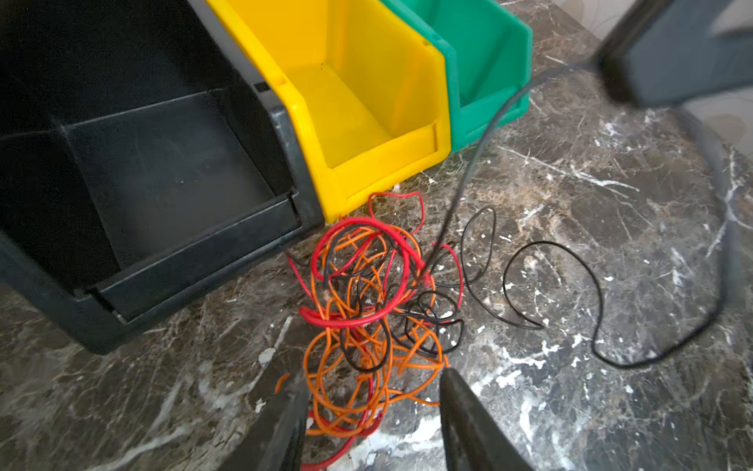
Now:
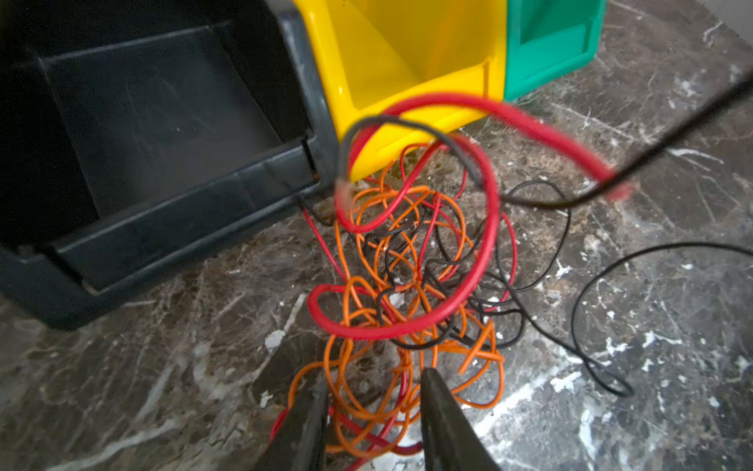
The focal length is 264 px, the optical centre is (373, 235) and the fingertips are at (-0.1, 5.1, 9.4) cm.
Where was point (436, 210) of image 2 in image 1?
[396, 243]
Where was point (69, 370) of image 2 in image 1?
[93, 390]
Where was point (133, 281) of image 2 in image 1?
[155, 312]
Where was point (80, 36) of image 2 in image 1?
[95, 106]
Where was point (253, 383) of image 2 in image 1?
[249, 393]
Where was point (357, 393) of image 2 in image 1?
[336, 397]
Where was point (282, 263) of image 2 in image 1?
[272, 292]
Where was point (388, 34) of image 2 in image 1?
[359, 94]
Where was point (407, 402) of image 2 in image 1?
[374, 402]
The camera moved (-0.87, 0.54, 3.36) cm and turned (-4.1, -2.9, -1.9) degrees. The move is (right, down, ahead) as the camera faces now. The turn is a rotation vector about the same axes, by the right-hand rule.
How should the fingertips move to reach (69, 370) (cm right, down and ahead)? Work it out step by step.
Match in image 1: (93, 390)
Lens distortion: small
With the camera's turn undone = (93, 390) rotated by (4.1, 2.9, 1.9) degrees = (125, 351)
Shift in x = 125 − 69 = 56 px
Pixels from centre = 125 − 373 = -248 px
Depth = (focal length × move right − pixels from centre × move ahead) ÷ shift = (264 × (-0.87) − (-248) × 3.36) ÷ 56 = (-229.68 − (-833.28)) ÷ 56 = 603.6 ÷ 56 = 10.8 cm
Right of the camera ≈ -12.5 cm
Down from the camera ≈ 5.2 cm
Offset = (right, down, depth) − fingertips = (-12.5, 5.2, 10.8) − (-0.1, 5.1, 9.4) = (-12.4, 0.1, 1.4) cm
Would closing now pinch that exact spot? no
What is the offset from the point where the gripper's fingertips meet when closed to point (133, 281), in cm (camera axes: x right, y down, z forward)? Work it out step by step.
Match in image 1: (155, 312)
Lens distortion: small
With the camera's turn undone = (155, 312) rotated by (4.1, 2.9, 1.9) degrees = (178, 283)
Shift in x = 178 − 133 = 45 px
Pixels from centre = 178 − 373 = -195 px
Depth = (focal length × move right − pixels from centre × move ahead) ÷ shift = (264 × (-0.87) − (-195) × 3.36) ÷ 45 = (-229.68 − (-655.2)) ÷ 45 = 425.52 ÷ 45 = 9.5 cm
Right of the camera = (x − centre x) × depth ÷ focal length = (133 − 373) × 9.5 ÷ 264 = -8.6 cm
Down from the camera = (y − centre y) × depth ÷ focal length = (281 − 235) × 9.5 ÷ 264 = 1.7 cm
Offset = (right, down, depth) − fingertips = (-8.6, 1.7, 9.5) − (-0.1, 5.1, 9.4) = (-8.5, -3.4, 0.1) cm
Would closing now pinch that exact spot? no
